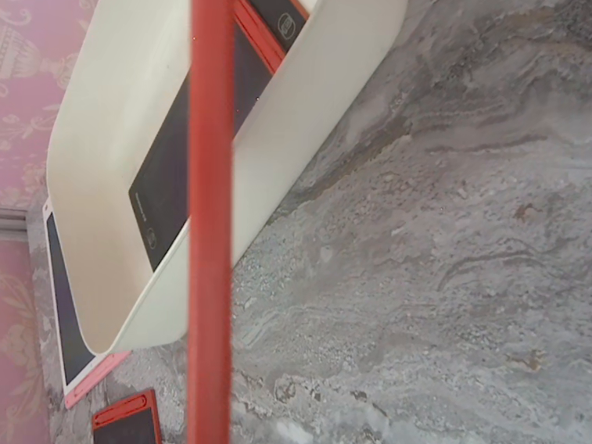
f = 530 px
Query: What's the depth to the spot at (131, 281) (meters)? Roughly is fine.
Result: 0.49m
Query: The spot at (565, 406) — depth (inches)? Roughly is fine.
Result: 10in
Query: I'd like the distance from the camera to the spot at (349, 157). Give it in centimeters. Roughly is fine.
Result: 34cm
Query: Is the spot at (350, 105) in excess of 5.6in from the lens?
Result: yes
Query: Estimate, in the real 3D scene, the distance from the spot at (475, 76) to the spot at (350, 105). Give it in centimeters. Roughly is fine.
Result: 8cm
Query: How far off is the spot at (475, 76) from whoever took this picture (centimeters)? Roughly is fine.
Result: 29cm
